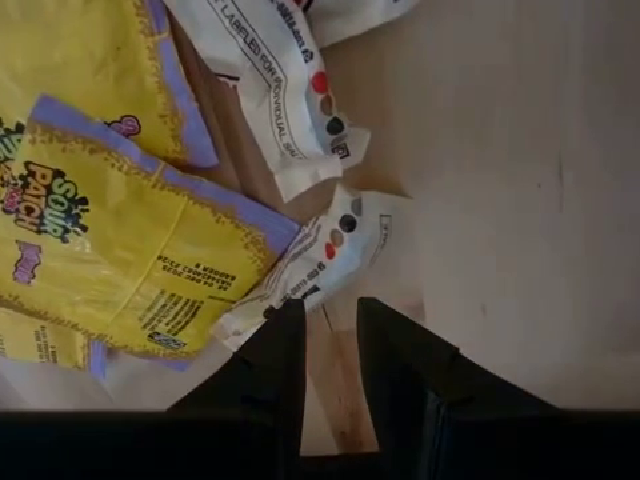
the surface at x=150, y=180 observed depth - 4.6 inches
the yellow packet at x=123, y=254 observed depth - 4.9 inches
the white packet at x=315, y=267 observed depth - 5.0 inches
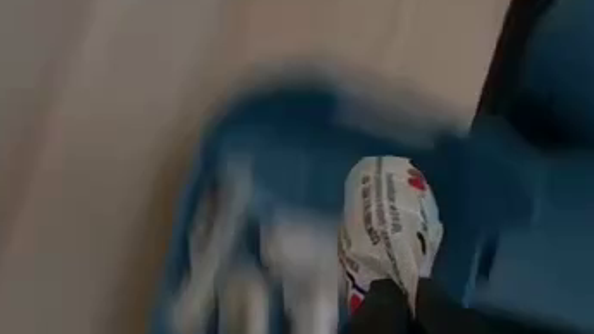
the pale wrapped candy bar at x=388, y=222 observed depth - 4.4 inches
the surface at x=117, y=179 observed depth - 9.3 inches
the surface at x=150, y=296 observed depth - 9.6 inches
